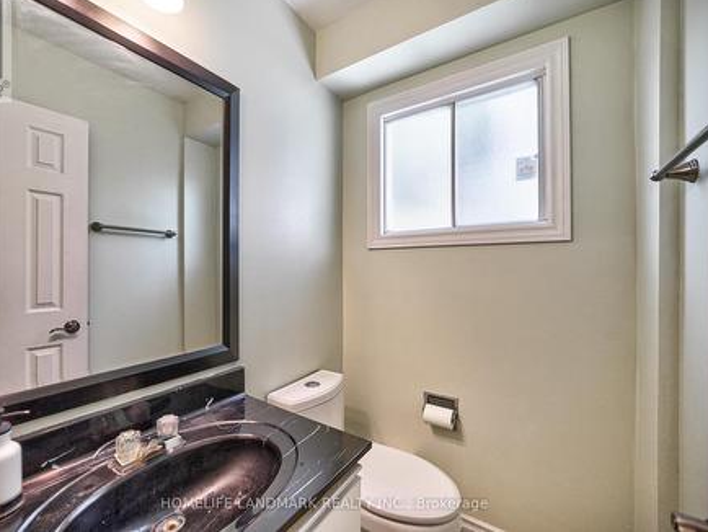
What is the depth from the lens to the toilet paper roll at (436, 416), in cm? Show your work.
Opposite edges: (422, 413), (455, 421)
Real size across the line of sight ≈ 16.3 cm
Size in pixels = sqrt((455 - 422)^2 + (421 - 413)^2) = 34 px
Focal length ≈ 310 px
Depth = focal length * real size / size in pixels = 310 * 16.3 / 34 = 148.6 cm
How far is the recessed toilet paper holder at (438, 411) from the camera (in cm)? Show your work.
Opposite edges: (440, 394), (440, 428)
Real size across the line of sight ≈ 16.9 cm
Size in pixels = 428 - 394 = 34 px
Depth = focal length * real size / size in pixels = 310 * 16.9 / 34 = 154.1 cm
